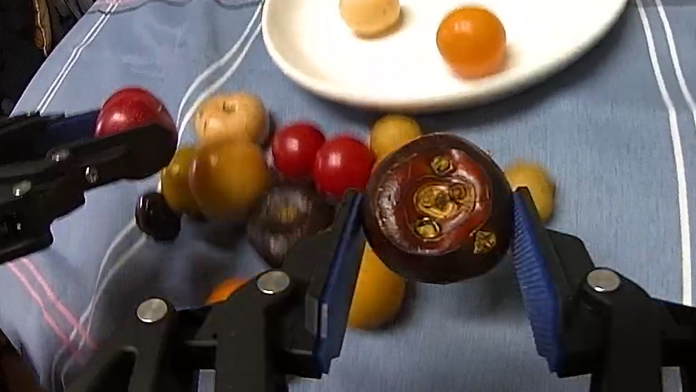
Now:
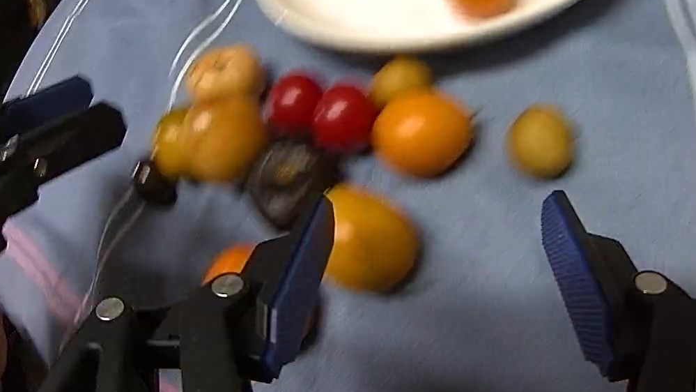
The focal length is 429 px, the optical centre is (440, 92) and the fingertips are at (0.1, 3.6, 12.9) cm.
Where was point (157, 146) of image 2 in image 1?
[162, 183]
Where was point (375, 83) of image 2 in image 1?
[373, 136]
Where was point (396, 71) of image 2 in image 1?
[392, 126]
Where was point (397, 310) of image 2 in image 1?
[385, 343]
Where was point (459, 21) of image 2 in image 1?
[454, 80]
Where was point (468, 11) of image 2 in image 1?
[462, 72]
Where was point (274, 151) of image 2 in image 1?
[275, 195]
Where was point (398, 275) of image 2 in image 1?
[386, 314]
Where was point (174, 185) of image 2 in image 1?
[178, 221]
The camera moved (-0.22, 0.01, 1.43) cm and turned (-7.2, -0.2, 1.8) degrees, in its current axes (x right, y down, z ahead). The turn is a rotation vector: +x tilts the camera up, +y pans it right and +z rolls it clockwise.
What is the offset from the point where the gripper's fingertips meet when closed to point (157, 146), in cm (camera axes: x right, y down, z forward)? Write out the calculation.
In image 1: (162, 183)
Lens distortion: large, but it mostly cancels out here
Corrected for the turn = (162, 183) rotated by (7.2, 0.2, -1.8) degrees = (172, 136)
Disparity in x = 172 − 157 = 15 px
Pixels from centre = 172 − 440 = -268 px
Depth = (focal length × move right − pixels from centre × move ahead) ÷ disparity = (429 × (-0.22) − (-268) × 1.43) ÷ 15 = (-94.38 − (-383.24)) ÷ 15 = 288.86 ÷ 15 = 19.3 cm
Right of the camera ≈ -15.3 cm
Down from the camera ≈ 2.9 cm
From the fingertips = (right, down, depth) − fingertips = (-15.3, 2.9, 19.3) − (0.1, 3.6, 12.9) = (-15.4, -0.7, 6.4) cm
If I closed now, would that point be between the fingertips? no
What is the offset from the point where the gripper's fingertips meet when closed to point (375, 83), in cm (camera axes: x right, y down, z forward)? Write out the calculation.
In image 1: (373, 136)
Lens distortion: small
Corrected for the turn = (373, 136) rotated by (7.2, 0.2, -1.8) degrees = (375, 84)
Disparity in y = 84 − 83 = 1 px, too small to triangulate
Depth ≈ 19.4 cm
Right of the camera = (x − centre x) × depth ÷ focal length = (375 − 440) × 19.4 ÷ 429 = -2.9 cm
Down from the camera = (y − centre y) × depth ÷ focal length = (83 − 92) × 19.4 ÷ 429 = -0.4 cm
From the fingertips = (right, down, depth) − fingertips = (-2.9, -0.4, 19.4) − (0.1, 3.6, 12.9) = (-3.0, -4.0, 6.5) cm
If I closed now, would that point be between the fingertips? no
